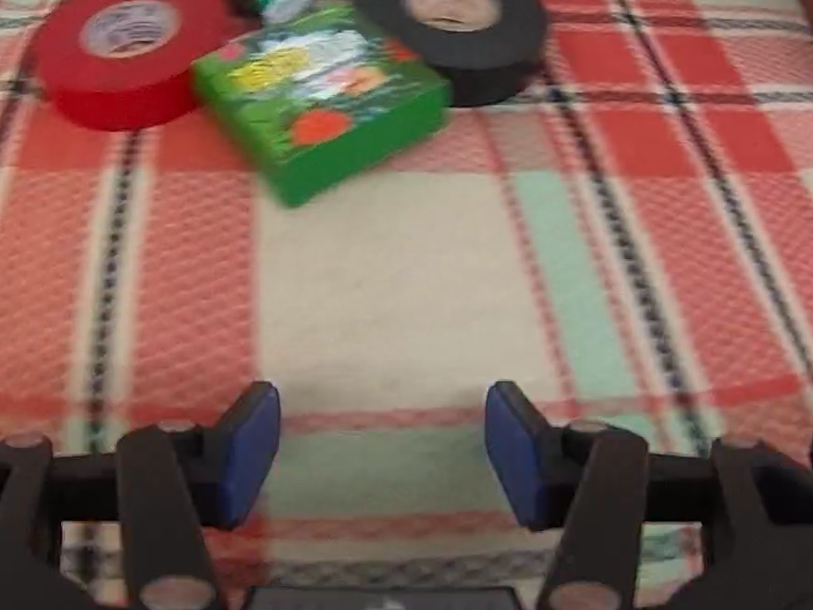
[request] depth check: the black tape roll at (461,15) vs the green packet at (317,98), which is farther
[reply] That's the black tape roll.
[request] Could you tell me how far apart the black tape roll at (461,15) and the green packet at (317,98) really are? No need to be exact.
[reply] I'd say 8 cm.
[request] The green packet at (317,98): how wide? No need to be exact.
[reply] Something like 6 cm.
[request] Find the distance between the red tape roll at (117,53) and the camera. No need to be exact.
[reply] Its depth is about 22 cm.
